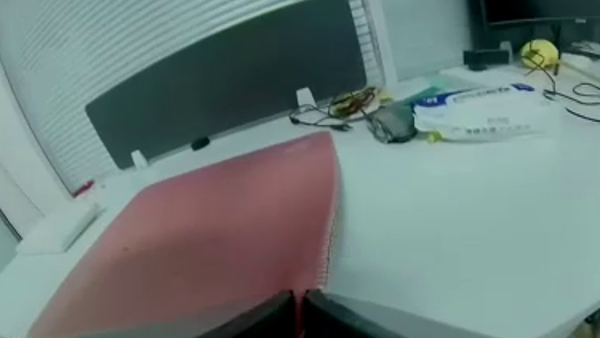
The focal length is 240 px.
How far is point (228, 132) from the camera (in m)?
0.62
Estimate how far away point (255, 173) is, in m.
0.35
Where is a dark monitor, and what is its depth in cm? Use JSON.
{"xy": [242, 76], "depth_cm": 55.1}
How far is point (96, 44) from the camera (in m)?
0.52
